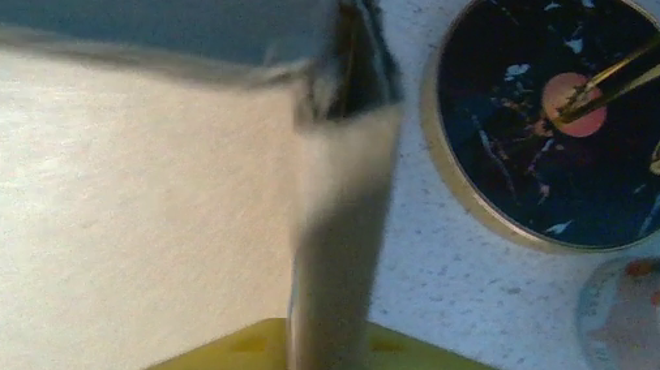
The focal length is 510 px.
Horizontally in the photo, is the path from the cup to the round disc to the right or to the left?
left
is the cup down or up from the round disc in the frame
down
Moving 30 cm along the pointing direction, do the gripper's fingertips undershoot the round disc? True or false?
False
